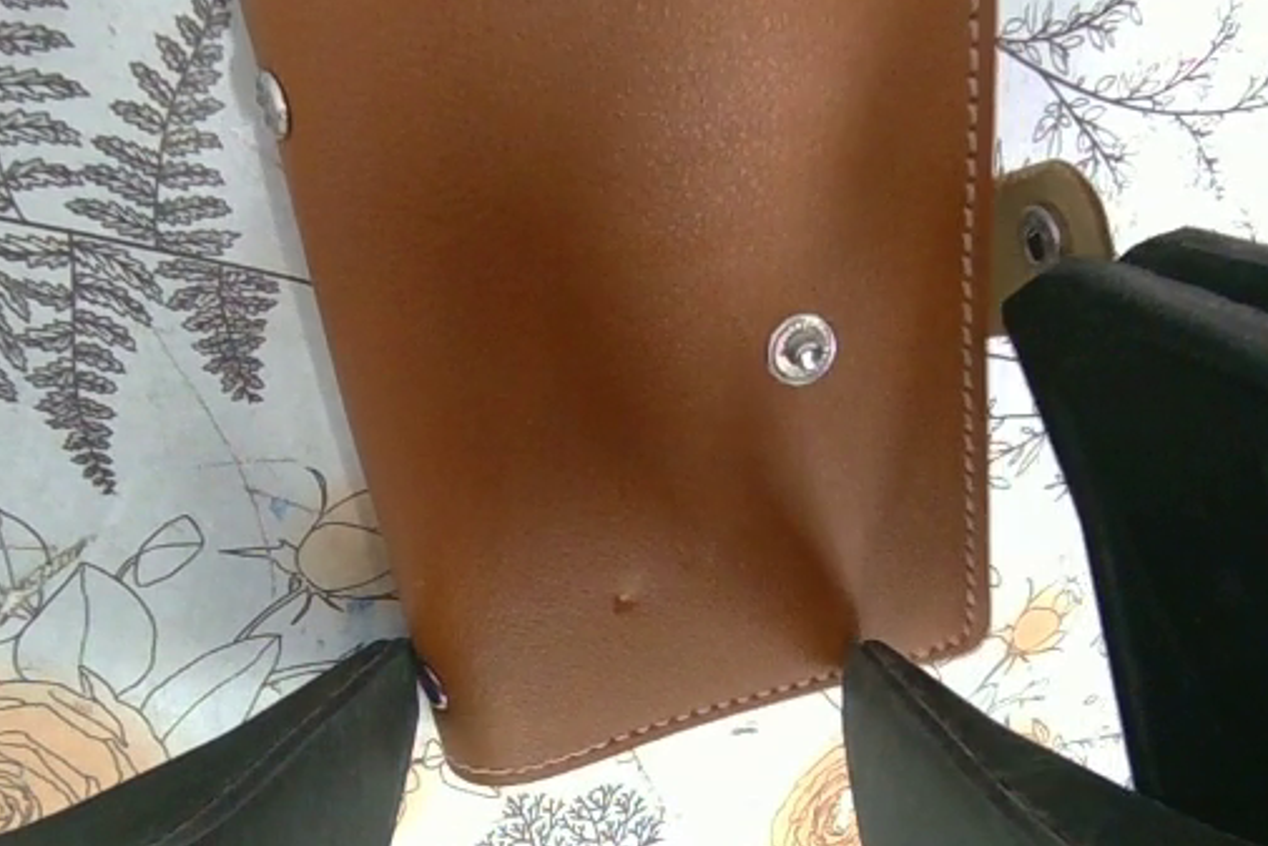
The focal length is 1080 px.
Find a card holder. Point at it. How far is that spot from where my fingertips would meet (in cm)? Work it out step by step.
Where the fingertips would meet: pixel (627, 662), depth ~ 14.9 cm
Card holder: pixel (634, 114), depth ~ 11.7 cm
Ahead = object depth - fingertip depth = 11.7 - 14.9 = -3.2 cm
Right of the fingertips ~ 0.1 cm
Down from the fingertips ~ -6.3 cm
Total distance = sqrt(ahead**2 + right**2 + down**2) = sqrt((-3.2)**2 + 0.1**2 + (-6.3)**2) = 7.1 cm
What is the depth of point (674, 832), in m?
0.189
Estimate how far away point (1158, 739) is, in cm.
12.1
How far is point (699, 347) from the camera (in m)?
0.130
